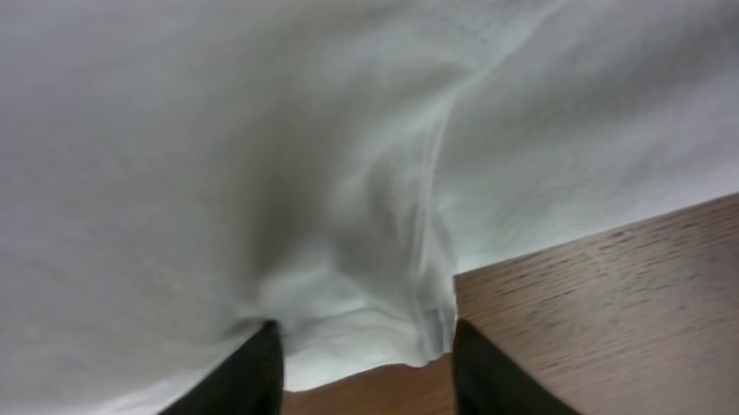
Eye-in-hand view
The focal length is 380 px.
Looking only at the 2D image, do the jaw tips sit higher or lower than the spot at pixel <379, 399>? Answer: The jaw tips are higher in the 2D image.
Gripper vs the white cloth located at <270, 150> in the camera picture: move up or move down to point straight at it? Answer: Direction: up.
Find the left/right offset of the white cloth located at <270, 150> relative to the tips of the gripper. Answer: 2.2 centimeters left, more or less.
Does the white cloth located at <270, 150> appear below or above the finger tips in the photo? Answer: The white cloth located at <270, 150> appears above the finger tips in the photo.
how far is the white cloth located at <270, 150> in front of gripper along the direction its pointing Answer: The white cloth located at <270, 150>: 1.0 centimeters.
